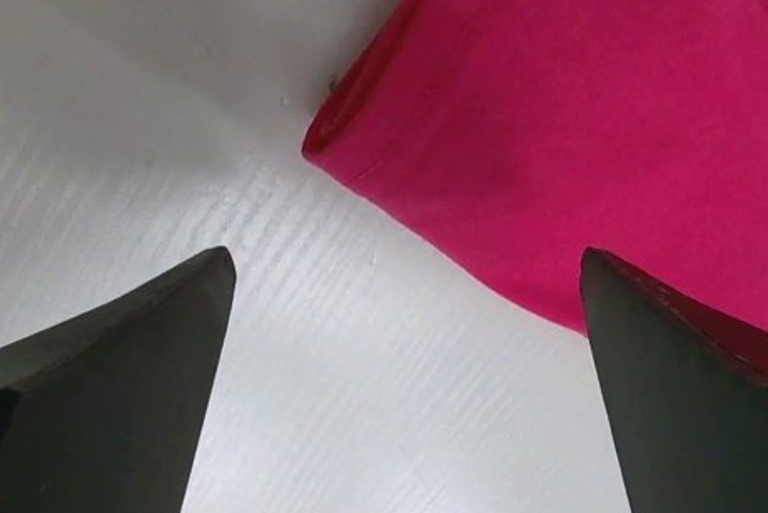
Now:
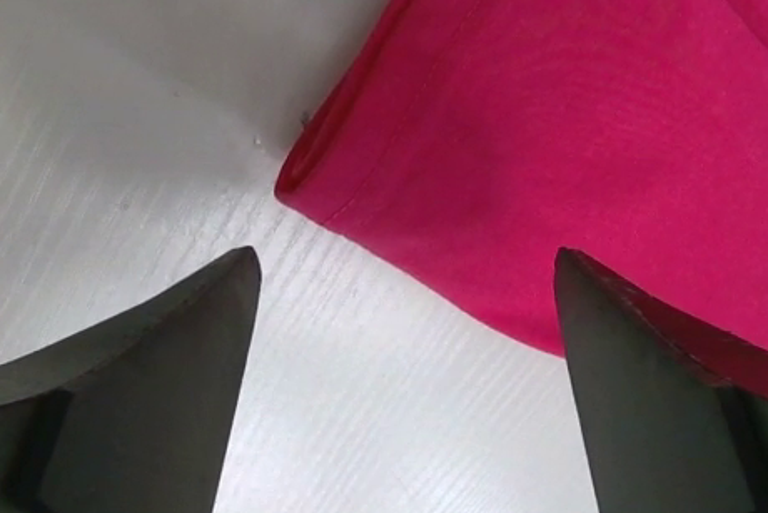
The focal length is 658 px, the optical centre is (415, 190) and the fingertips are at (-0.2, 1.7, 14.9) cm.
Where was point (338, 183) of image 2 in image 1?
[366, 145]
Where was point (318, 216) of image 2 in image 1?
[343, 177]
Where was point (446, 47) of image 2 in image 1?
[476, 14]
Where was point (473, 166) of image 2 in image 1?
[496, 134]
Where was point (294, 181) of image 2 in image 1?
[322, 141]
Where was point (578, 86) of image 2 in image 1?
[600, 59]
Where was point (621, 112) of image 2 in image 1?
[639, 87]
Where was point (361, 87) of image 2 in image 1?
[392, 50]
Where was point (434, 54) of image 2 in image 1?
[465, 20]
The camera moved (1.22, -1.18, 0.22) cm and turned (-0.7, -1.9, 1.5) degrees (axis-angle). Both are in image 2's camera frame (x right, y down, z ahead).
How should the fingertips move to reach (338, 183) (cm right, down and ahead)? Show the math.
Same point in image 1: (366, 145)
Lens distortion: small
Corrected for the turn = (366, 145) rotated by (0.7, 1.9, -1.5) degrees = (387, 138)
Disparity in x = 387 - 338 = 49 px
Pixels from centre = 387 - 415 = -28 px
Depth = (focal length * move right - pixels from centre * move ahead) / disparity = (658 * 1.22 - (-28) * 0.22) / 49 = (802.76 - (-6.16)) / 49 = 808.92 / 49 = 16.5 cm
Right of the camera = (x - centre x) * depth / focal length = (338 - 415) * 16.5 / 658 = -1.9 cm
Down from the camera = (y - centre y) * depth / focal length = (183 - 190) * 16.5 / 658 = -0.2 cm
From the fingertips = (right, down, depth) - fingertips = (-1.9, -0.2, 16.5) - (-0.2, 1.7, 14.9) = (-1.7, -1.9, 1.6) cm
Between the fingers? no
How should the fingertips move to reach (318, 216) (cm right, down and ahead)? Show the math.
Same point in image 1: (343, 177)
Lens distortion: small
Corrected for the turn = (343, 177) rotated by (0.7, 1.9, -1.5) degrees = (365, 171)
Disparity in x = 365 - 318 = 47 px
Pixels from centre = 365 - 415 = -50 px
Depth = (focal length * move right - pixels from centre * move ahead) / disparity = (658 * 1.22 - (-50) * 0.22) / 47 = (802.76 - (-11)) / 47 = 813.76 / 47 = 17.3 cm
Right of the camera = (x - centre x) * depth / focal length = (318 - 415) * 17.3 / 658 = -2.6 cm
Down from the camera = (y - centre y) * depth / focal length = (216 - 190) * 17.3 / 658 = 0.7 cm
From the fingertips = (right, down, depth) - fingertips = (-2.6, 0.7, 17.3) - (-0.2, 1.7, 14.9) = (-2.4, -1.0, 2.4) cm
Between the fingers? no
